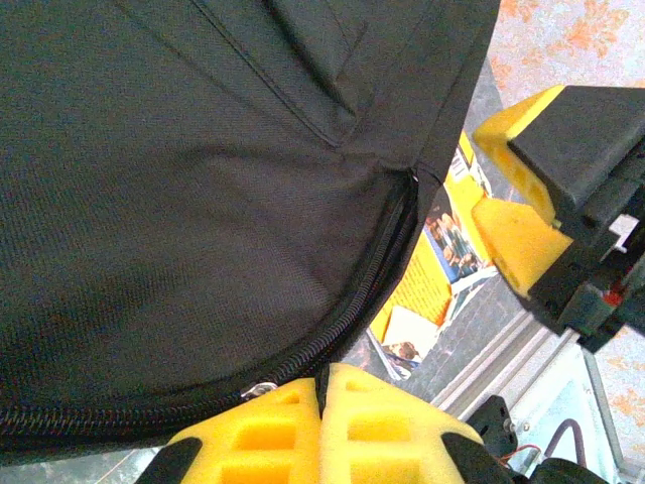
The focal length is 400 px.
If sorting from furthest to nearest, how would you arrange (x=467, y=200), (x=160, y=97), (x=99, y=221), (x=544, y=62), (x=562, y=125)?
1. (x=544, y=62)
2. (x=467, y=200)
3. (x=160, y=97)
4. (x=99, y=221)
5. (x=562, y=125)

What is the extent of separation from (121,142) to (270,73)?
88 millimetres

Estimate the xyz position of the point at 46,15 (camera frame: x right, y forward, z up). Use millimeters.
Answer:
(-113, 164, 95)

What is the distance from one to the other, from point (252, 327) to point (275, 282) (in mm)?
27

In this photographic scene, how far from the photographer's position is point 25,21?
0.158 metres

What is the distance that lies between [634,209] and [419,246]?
227 millimetres

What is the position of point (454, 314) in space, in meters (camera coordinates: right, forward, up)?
(0.132, 0.383, -0.069)

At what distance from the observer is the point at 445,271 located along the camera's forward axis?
1.269 ft

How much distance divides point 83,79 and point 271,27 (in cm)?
9.9

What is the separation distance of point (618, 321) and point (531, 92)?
1.326 feet

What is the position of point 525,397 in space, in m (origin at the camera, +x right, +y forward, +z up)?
(0.248, 0.470, -0.185)

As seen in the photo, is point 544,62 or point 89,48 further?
point 544,62

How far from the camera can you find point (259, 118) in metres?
0.218

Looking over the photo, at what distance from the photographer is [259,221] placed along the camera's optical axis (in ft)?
0.697

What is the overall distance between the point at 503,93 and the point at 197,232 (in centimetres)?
45.7

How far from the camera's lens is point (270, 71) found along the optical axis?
0.219 meters

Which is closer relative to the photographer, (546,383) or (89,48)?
(89,48)

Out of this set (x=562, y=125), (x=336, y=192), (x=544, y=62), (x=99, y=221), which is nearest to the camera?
(x=562, y=125)

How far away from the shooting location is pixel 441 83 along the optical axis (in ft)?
0.869

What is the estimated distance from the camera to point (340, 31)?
0.754 feet

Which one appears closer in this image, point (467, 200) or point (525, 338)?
point (467, 200)

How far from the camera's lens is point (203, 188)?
201mm

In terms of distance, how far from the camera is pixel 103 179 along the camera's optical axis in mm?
179
